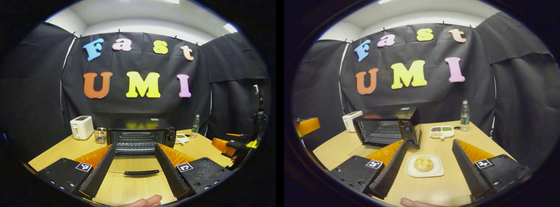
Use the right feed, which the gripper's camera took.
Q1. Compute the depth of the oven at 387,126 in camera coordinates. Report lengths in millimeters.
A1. 635

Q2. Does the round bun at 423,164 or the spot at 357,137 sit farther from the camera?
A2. spot at 357,137

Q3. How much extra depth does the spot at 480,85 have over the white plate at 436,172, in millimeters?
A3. 574

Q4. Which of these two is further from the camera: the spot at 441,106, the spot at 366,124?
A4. spot at 441,106

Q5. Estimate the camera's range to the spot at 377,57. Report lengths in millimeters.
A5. 824

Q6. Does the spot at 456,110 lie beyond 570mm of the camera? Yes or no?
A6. yes

